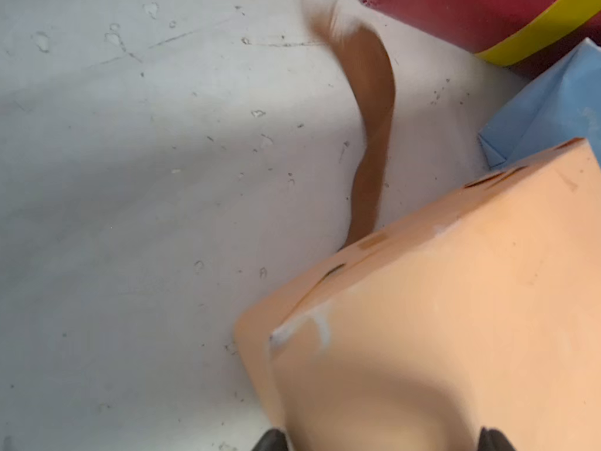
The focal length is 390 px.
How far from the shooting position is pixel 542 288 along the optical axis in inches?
3.92

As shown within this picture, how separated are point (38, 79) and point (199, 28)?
0.167ft

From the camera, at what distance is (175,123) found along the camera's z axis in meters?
0.15

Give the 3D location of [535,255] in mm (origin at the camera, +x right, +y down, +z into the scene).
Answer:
(67, 8, 101)

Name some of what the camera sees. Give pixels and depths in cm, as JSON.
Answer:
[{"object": "peach orange box", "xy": [505, 338], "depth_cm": 9.4}]

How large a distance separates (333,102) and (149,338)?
0.10 meters

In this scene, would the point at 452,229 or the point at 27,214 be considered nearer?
the point at 452,229

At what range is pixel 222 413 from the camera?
14.0cm

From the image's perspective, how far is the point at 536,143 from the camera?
151mm

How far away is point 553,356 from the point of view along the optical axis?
0.10 m

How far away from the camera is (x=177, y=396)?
138 mm

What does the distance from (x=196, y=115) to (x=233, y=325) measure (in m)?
0.07

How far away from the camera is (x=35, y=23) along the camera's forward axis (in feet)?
0.47

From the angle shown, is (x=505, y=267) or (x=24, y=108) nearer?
(x=505, y=267)

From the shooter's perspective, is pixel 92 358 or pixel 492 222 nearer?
pixel 492 222

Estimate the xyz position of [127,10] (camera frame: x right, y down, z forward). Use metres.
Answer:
(-0.055, -0.067, 0.149)

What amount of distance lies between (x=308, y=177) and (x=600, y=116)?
0.366ft

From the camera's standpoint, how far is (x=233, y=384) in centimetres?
14.2
